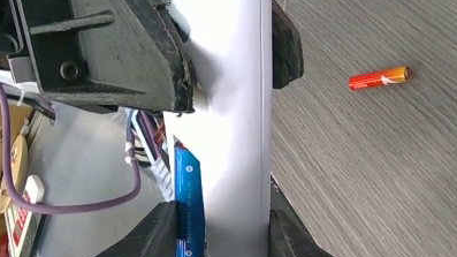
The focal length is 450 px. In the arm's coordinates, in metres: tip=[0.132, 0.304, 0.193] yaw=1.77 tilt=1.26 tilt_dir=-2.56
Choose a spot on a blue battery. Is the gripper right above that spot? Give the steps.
Blue battery: at (189, 195)
Where the gripper would land: (222, 215)
Offset right in the image ≈ 0.005 m (as if seen from straight overhead; perspective puts the point's pixel left of the landing spot)
Offset up in the image ≈ 0.005 m
Image right, in the arm's axes = (cos(yaw), sin(yaw)) = (cos(1.77), sin(1.77)) = (-0.198, 0.980)
Image up, in the arm's axes = (-sin(yaw), cos(yaw)) = (-0.980, -0.198)
Move = offset right × image right + offset up × image up = 0.005 × (-0.198, 0.980) + 0.005 × (-0.980, -0.198) = (-0.006, 0.004) m
New position = tip + move = (0.132, 0.304) + (-0.006, 0.004) = (0.126, 0.308) m
Distance to move = √((-0.006)² + 0.004²) = 0.007 m
Lined up (within 0.02 m)? 0.007 < 0.02, so yes
